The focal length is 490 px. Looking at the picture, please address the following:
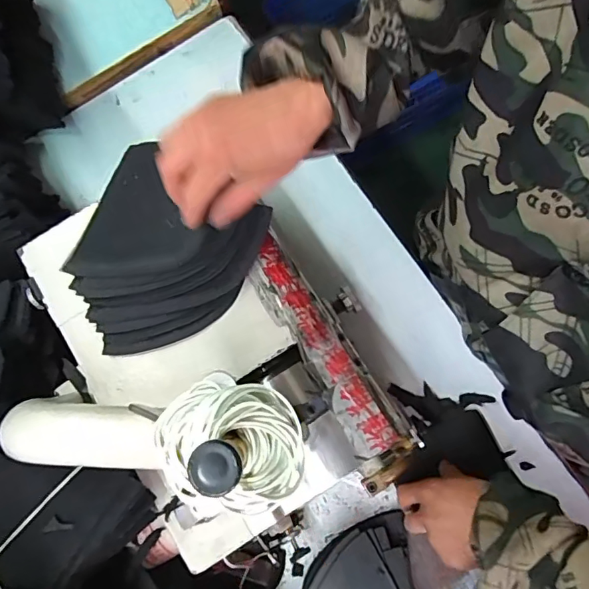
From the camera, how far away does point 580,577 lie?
1.144 ft

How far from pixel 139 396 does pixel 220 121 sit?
246mm

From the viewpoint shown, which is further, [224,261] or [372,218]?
[372,218]

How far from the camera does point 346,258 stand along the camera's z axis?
59.6 cm

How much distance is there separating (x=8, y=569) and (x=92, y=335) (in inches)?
7.26

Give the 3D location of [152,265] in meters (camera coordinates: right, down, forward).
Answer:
(-0.121, -0.024, 0.414)

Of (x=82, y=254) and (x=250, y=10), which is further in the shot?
(x=250, y=10)

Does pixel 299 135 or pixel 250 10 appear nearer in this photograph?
pixel 299 135

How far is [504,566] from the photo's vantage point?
361 mm

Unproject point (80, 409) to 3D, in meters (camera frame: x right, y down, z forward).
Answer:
(-0.145, 0.078, 0.329)

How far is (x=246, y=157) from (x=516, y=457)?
0.434m

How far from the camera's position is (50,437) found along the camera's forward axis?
327 mm

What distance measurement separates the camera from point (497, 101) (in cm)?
31.7

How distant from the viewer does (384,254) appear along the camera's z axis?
593 millimetres

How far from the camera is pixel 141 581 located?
385 millimetres

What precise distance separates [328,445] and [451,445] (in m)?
0.202

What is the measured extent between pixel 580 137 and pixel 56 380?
474mm

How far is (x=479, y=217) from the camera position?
0.335m

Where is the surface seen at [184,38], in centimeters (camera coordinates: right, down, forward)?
(-14.8, -34.5, 66.1)

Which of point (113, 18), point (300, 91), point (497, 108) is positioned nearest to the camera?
point (497, 108)

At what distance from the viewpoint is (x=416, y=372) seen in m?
0.562

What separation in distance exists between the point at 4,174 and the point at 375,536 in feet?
1.758

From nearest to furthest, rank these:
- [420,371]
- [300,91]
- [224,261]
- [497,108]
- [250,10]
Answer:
[497,108] → [300,91] → [224,261] → [420,371] → [250,10]
